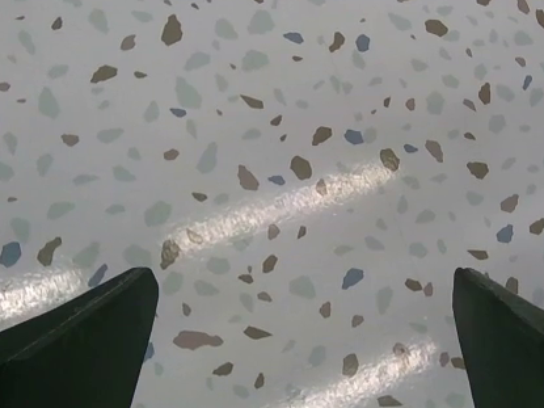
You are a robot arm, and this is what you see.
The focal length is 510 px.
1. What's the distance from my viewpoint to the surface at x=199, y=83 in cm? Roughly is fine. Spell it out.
Thirty-eight centimetres.
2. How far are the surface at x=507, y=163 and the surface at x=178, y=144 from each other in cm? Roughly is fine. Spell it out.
Twenty-six centimetres.
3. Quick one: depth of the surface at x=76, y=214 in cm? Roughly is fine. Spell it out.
Thirty-five centimetres.
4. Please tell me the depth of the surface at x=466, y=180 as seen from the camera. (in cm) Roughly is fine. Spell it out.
Forty centimetres.
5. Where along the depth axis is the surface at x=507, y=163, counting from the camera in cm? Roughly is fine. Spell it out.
Forty-one centimetres.
